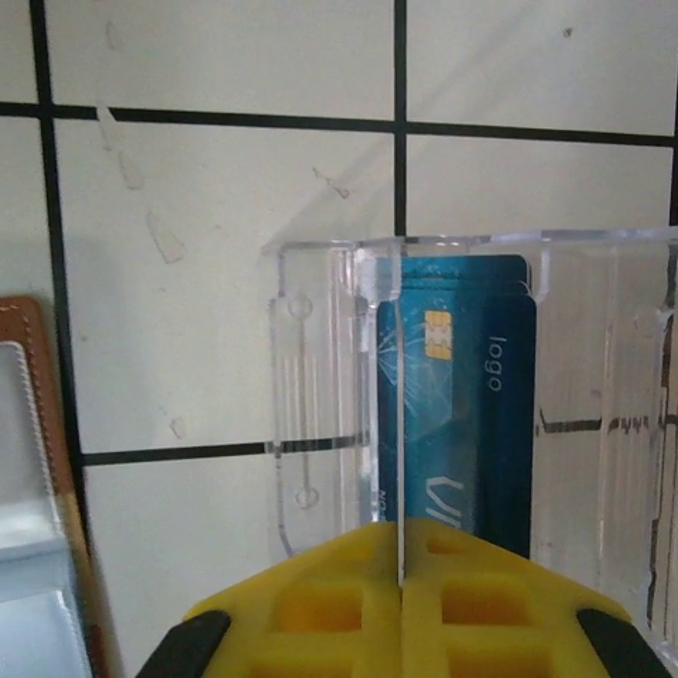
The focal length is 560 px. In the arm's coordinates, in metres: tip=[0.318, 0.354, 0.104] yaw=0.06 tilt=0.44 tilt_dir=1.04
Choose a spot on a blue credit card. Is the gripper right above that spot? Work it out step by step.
Blue credit card: pixel (465, 310)
Where the gripper would land: (324, 426)
Gap right in the picture ≈ 0.022 m
Gap up in the picture ≈ 0.039 m
Picture right, in the arm's axes = (cos(yaw), sin(yaw)) = (cos(0.06), sin(0.06)) = (0.998, 0.060)
Picture up, in the arm's axes = (-sin(yaw), cos(yaw)) = (-0.060, 0.998)
Move = gap right · picture right + gap up · picture up = 0.022 · (0.998, 0.060) + 0.039 · (-0.060, 0.998) = (0.020, 0.040) m
Target = tip + move = (0.318, 0.354) + (0.020, 0.040) = (0.338, 0.394) m
Length of the move = √(0.020² + 0.040²) = 0.045 m
Lined up (within 0.02 m)? 0.045 ≥ 0.02, so no
